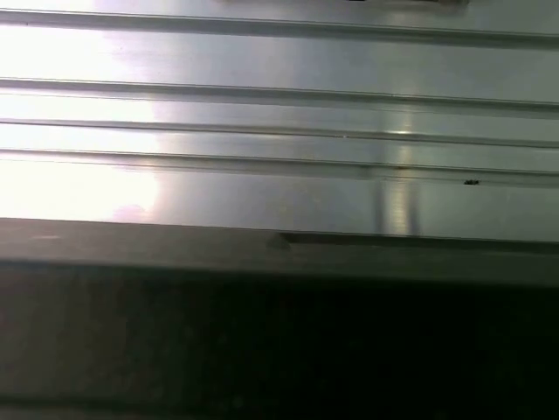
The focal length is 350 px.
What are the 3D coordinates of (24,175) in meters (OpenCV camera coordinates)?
(-0.152, -0.023, 0.206)

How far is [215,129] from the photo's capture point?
0.668ft

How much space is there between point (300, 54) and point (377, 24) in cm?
4.7

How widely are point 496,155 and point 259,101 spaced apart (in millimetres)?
142

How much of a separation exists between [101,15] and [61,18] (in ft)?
0.08

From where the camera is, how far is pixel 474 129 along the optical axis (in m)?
0.20

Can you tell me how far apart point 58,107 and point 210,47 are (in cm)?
9.6

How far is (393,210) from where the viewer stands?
208mm

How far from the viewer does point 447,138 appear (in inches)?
7.93

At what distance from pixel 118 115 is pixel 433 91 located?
18.3 cm

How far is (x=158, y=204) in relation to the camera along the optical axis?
0.21 m

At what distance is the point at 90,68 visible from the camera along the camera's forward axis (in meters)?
0.20

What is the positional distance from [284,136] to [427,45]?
0.10m

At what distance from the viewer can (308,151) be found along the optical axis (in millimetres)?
203

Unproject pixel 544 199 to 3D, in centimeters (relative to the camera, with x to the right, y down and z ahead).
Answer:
(15.6, -0.8, 20.1)

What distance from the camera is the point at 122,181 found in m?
0.21

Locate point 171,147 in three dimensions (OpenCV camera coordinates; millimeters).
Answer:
(-62, -39, 204)

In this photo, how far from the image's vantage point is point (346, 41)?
19.6 centimetres
